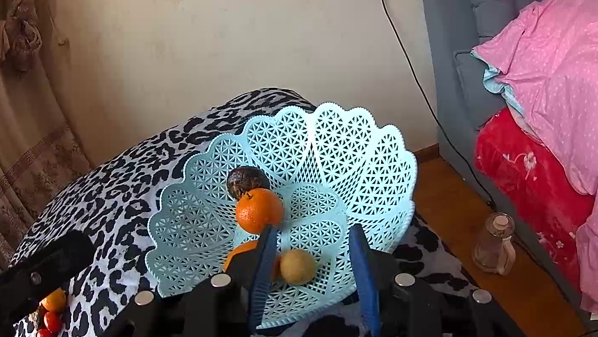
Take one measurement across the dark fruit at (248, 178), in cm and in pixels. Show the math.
Real size ≈ 3.7 cm
Opposite edges: (227, 187), (264, 173)
Size in pixels = √((264 − 227)² + (187 − 173)²) = 40 px
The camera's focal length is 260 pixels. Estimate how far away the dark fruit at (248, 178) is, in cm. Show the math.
Depth = focal length × real size ÷ size in pixels = 260 × 3.7 ÷ 40 = 24.1 cm
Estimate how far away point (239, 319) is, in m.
0.065
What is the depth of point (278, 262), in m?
0.173
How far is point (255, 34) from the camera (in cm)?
88.5
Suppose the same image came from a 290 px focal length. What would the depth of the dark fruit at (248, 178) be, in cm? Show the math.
Depth = focal length × real size ÷ size in pixels = 290 × 3.7 ÷ 40 = 26.8 cm
